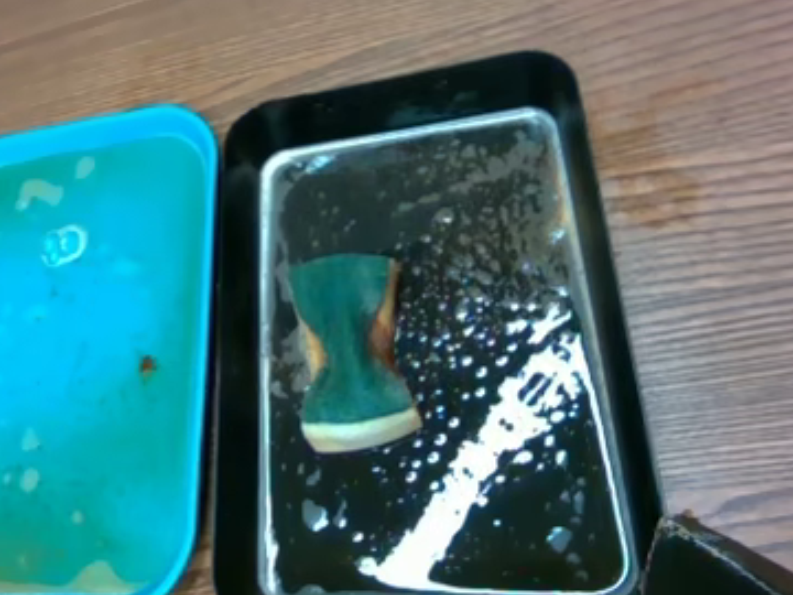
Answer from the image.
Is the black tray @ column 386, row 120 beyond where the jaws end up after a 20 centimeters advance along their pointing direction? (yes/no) yes
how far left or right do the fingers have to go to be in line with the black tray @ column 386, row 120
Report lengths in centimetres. 4.6 to the right
